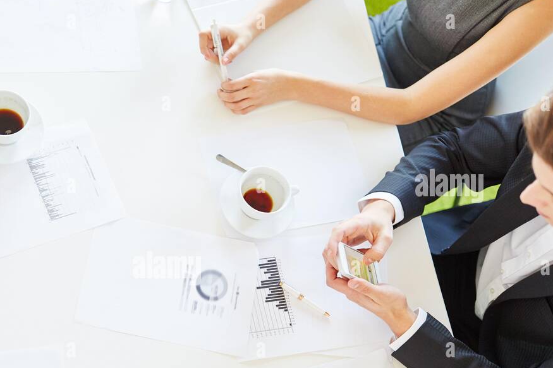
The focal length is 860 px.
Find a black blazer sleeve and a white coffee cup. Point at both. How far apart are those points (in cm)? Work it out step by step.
Black blazer sleeve: pixel (457, 160), depth ~ 147.5 cm
White coffee cup: pixel (1, 105), depth ~ 134.8 cm
Offset in the image plane ~ 76.0 cm
Depth offset = 147.5 - 134.8 = 12.7 cm
Straight-line distance = sqrt(offset in the image plane**2 + depth offset**2) = sqrt(76.0**2 + 12.7**2) = 77.1 cm
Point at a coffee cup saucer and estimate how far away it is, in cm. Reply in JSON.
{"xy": [11, 149], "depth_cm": 135.2}
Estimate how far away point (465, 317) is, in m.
1.588
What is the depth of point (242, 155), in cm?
141.8
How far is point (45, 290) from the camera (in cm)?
131.0
